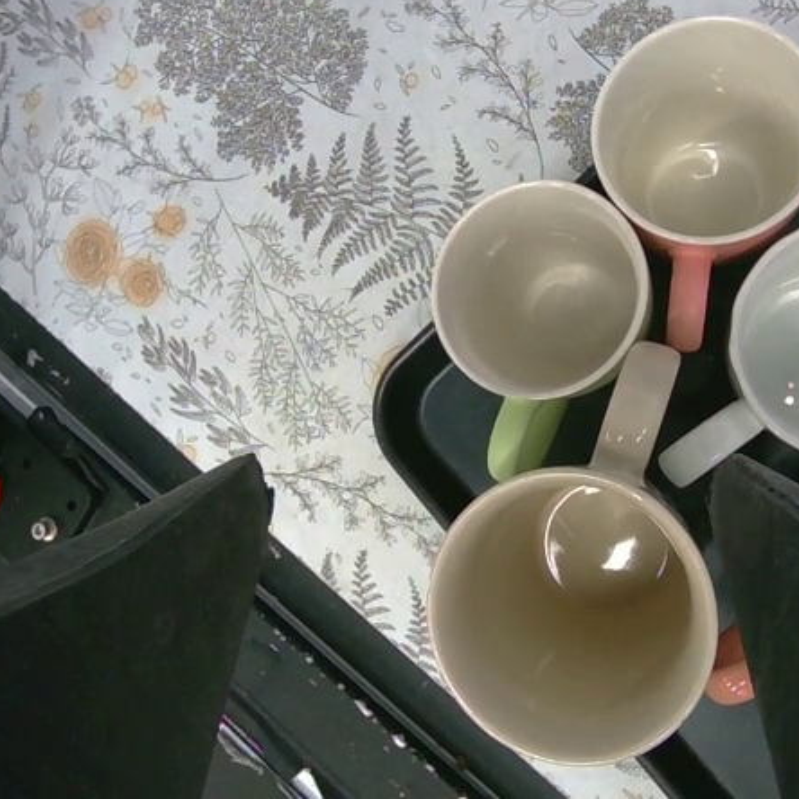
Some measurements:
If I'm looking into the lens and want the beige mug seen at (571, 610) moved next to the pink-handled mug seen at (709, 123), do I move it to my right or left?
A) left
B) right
A
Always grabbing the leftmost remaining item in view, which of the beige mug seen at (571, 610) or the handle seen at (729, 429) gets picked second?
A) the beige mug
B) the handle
B
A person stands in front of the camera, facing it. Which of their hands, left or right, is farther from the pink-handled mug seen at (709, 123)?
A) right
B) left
A
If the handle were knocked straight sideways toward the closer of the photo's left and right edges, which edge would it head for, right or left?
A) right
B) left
A
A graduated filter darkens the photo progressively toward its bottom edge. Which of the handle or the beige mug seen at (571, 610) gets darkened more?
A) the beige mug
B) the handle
A
